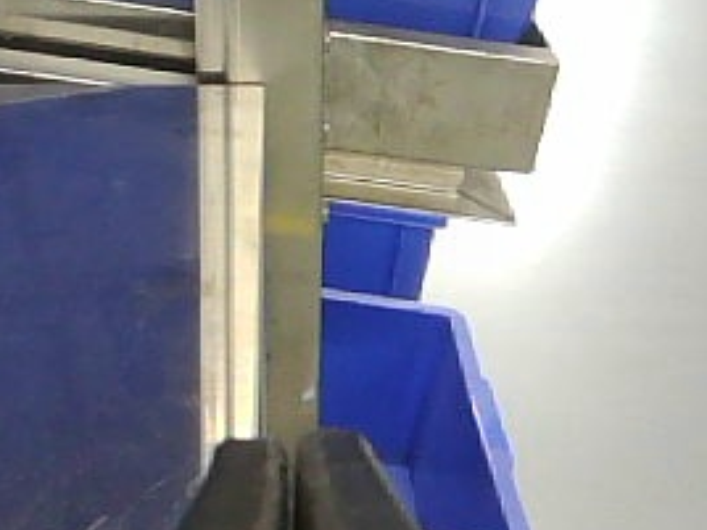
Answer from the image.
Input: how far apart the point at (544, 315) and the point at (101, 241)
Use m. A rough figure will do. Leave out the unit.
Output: 1.5
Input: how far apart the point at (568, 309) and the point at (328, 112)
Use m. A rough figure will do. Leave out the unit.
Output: 1.3
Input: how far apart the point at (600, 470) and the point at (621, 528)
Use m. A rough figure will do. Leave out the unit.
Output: 0.1
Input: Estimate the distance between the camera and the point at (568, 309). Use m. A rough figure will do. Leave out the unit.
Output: 2.0
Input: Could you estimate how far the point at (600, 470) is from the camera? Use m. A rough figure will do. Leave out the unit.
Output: 1.6
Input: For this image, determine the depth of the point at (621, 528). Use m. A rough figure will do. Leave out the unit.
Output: 1.5
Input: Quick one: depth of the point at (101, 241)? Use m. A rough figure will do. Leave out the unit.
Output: 0.5
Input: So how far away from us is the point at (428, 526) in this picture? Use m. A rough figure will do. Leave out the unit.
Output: 1.3
